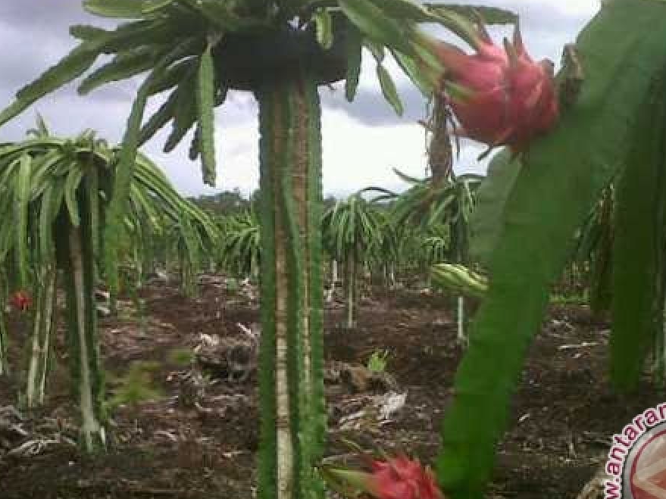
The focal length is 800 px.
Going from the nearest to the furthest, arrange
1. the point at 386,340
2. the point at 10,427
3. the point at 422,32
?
the point at 422,32, the point at 10,427, the point at 386,340

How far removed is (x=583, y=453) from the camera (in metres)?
4.27

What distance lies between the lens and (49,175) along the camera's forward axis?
12.1 ft

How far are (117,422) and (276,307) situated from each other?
11.2 ft

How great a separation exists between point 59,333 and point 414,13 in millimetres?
9850

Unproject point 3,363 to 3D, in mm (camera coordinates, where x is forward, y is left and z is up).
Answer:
(7222, 2996, -1040)

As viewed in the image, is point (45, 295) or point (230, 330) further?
point (230, 330)

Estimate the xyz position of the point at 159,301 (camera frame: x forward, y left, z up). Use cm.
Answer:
(1454, 316, -95)

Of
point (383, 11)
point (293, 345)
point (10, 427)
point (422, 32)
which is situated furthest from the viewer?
point (10, 427)

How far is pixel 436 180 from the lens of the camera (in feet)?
3.76

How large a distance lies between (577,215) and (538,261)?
53 millimetres

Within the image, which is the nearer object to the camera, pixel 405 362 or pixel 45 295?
pixel 45 295

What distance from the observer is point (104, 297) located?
1313 cm

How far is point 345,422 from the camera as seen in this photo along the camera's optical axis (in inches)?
195

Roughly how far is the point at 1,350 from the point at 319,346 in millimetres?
5837

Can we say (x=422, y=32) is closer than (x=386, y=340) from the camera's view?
Yes

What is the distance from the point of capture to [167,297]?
15.2 meters

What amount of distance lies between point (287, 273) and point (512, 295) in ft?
4.58

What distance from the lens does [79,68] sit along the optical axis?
78.5 inches

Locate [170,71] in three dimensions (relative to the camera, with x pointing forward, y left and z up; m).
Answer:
(2.10, 0.43, 0.47)

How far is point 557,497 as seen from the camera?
324 cm

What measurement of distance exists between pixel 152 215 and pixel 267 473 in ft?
7.12

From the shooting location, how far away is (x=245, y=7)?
80.3 inches
